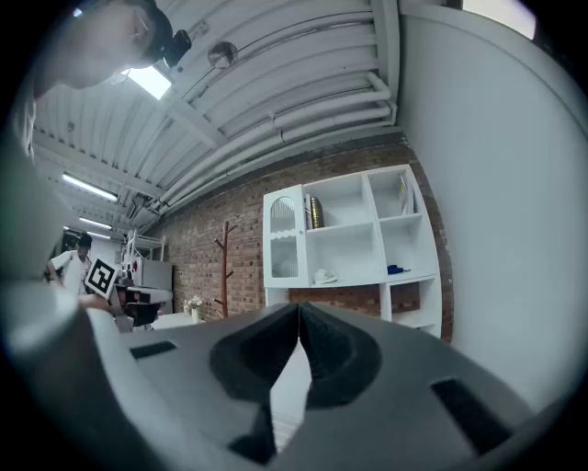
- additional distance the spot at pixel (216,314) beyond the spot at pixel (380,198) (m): 0.4
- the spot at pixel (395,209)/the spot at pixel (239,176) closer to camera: spot at pixel (395,209)
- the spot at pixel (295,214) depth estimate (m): 0.9
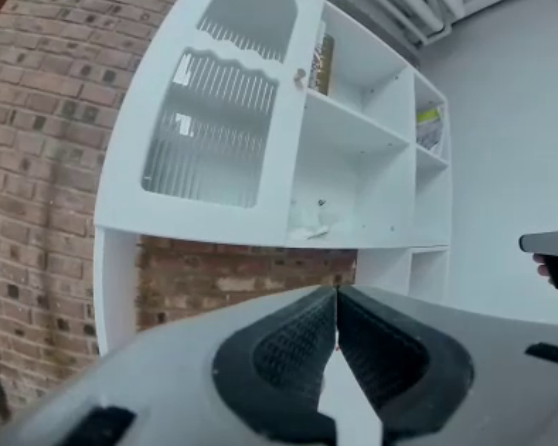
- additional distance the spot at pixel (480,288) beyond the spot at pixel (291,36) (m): 0.4
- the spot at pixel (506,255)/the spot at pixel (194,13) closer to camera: spot at pixel (194,13)
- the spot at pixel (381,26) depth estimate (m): 0.9
